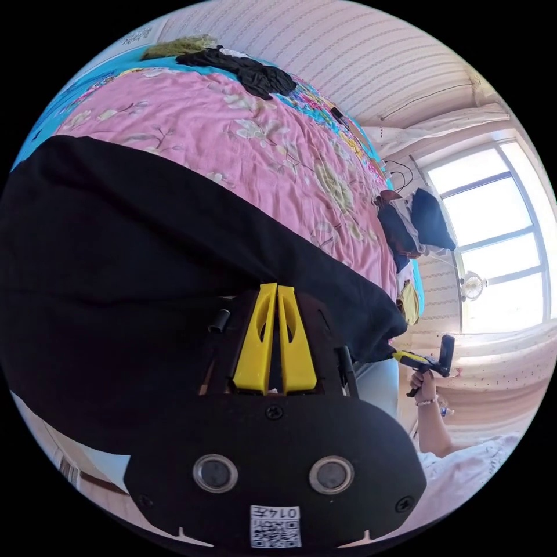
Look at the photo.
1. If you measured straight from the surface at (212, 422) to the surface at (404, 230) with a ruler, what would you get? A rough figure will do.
~75 centimeters
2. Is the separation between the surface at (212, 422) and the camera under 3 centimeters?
no
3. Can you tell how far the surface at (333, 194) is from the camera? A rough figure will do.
~40 centimeters
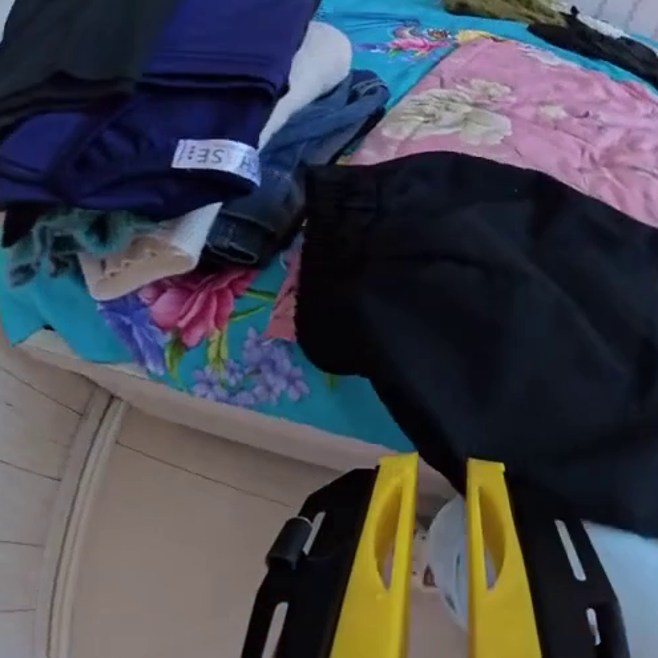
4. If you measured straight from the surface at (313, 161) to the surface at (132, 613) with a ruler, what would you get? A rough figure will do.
~112 centimeters
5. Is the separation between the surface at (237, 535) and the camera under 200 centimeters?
yes
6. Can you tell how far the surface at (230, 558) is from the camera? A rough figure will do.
~81 centimeters
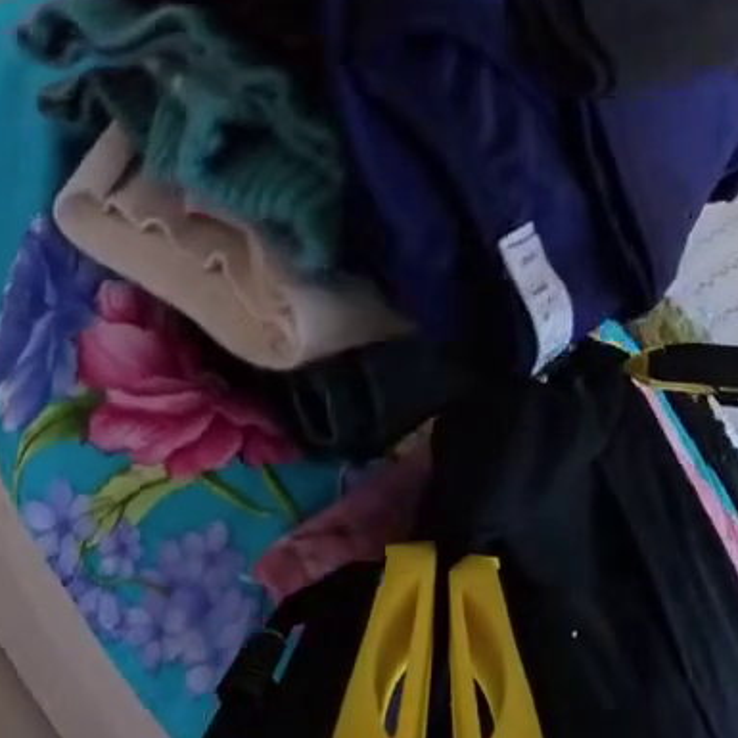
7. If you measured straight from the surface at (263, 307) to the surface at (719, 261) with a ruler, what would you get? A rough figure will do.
~216 centimeters
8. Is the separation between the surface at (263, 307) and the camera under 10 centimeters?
no
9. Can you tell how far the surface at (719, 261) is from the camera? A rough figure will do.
~184 centimeters
